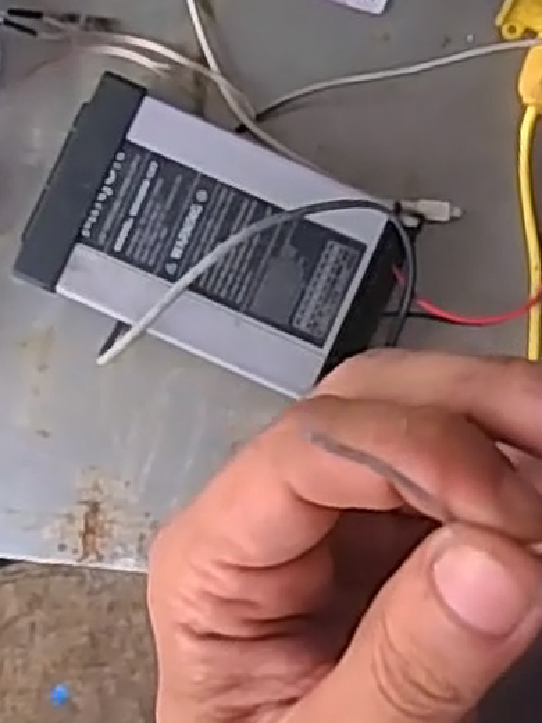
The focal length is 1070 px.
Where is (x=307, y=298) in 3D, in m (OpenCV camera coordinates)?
(0.019, -0.032, 0.529)

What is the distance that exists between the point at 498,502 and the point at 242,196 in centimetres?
39.0

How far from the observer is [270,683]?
0.194 meters

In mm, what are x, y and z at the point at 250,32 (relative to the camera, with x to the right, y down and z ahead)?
(-11, -179, 575)

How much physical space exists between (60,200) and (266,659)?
1.263 feet

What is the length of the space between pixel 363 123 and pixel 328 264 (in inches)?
3.92

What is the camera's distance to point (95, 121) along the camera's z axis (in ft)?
1.751

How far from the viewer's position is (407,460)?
6.39 inches

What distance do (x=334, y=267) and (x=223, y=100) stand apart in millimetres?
118

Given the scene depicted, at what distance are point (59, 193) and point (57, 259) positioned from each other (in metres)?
0.033

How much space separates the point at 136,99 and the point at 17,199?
0.104 m

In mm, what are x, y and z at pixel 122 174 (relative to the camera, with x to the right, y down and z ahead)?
(-73, -93, 534)

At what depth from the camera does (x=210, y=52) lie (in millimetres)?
574

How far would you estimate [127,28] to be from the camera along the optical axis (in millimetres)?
581

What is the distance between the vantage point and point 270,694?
19.4 cm

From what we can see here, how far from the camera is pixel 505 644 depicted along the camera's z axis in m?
0.163

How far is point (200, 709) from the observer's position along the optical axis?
194 millimetres

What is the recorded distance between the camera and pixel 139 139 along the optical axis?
1.747 ft
